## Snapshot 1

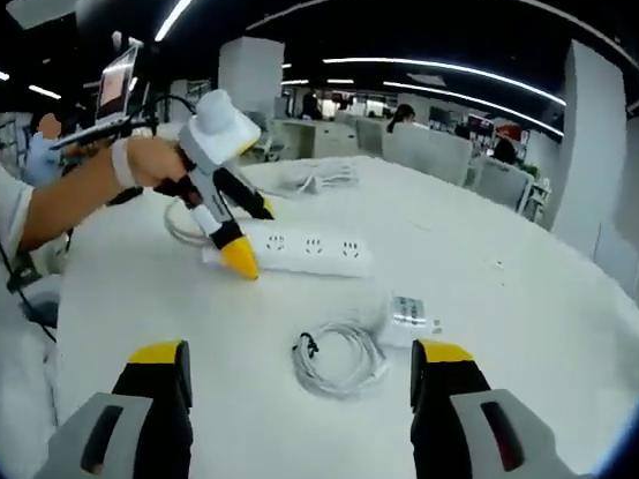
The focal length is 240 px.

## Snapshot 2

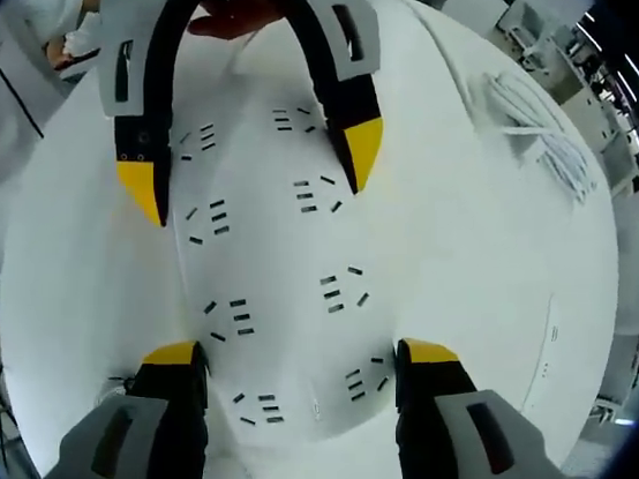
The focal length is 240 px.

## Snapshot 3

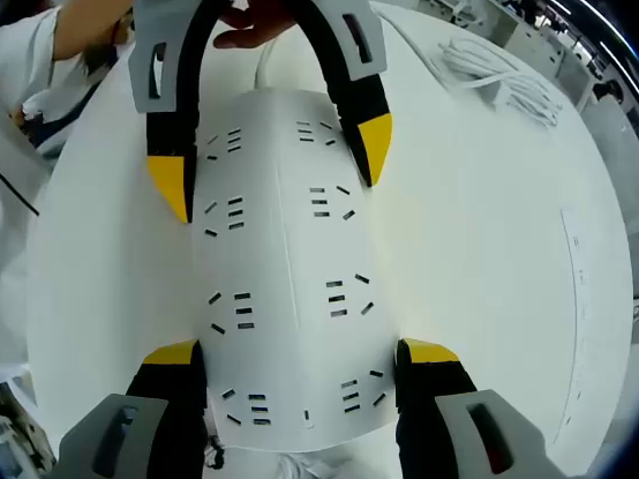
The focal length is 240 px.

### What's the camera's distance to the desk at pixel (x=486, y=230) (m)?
0.154

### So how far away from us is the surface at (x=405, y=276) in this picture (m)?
0.137

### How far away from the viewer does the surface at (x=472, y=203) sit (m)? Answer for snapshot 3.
0.159

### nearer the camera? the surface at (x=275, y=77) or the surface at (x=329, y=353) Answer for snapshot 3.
surface at (x=329, y=353)

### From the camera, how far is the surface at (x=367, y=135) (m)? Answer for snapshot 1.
2.190

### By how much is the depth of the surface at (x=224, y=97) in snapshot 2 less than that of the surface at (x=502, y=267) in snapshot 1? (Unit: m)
0.235

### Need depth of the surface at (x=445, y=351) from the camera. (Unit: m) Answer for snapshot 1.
0.088

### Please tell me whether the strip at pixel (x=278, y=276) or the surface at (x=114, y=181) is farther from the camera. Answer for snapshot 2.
surface at (x=114, y=181)

